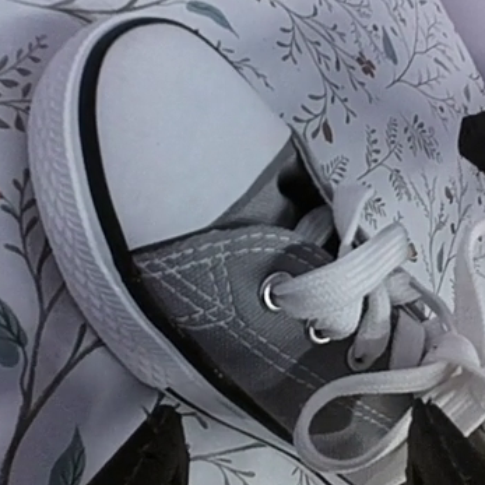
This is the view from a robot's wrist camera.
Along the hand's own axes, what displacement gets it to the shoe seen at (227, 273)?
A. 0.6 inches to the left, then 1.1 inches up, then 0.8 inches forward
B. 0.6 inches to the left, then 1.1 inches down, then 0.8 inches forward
A.
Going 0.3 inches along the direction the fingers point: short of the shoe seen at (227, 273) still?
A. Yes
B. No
A.
